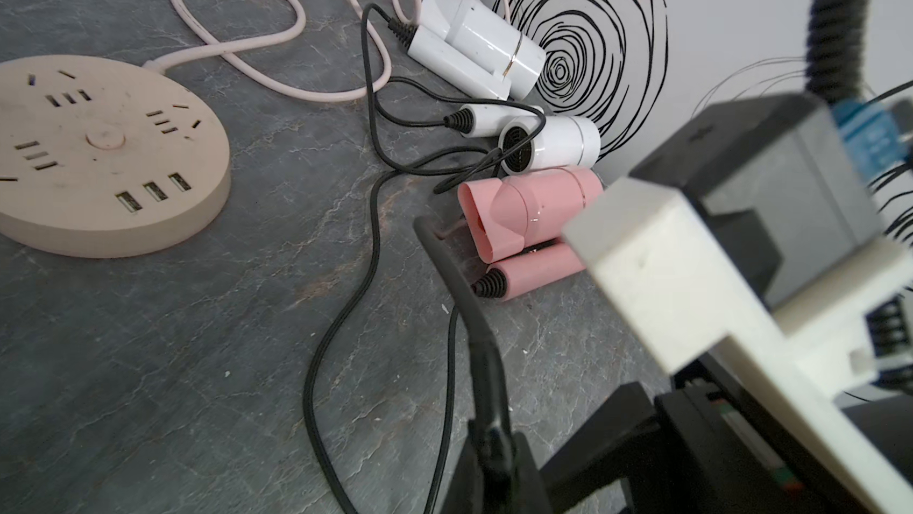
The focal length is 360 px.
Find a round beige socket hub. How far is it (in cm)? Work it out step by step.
Position in the image: (107, 156)
Endpoints: (107, 60), (107, 257)
Size in pixels = 257 − 60 = 197 px
Real size ≈ 11.1 cm
Depth = focal length × real size ÷ size in pixels = 360 × 11.1 ÷ 197 = 20.3 cm
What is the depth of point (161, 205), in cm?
19.5
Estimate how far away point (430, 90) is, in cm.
39.8
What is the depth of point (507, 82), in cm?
44.8
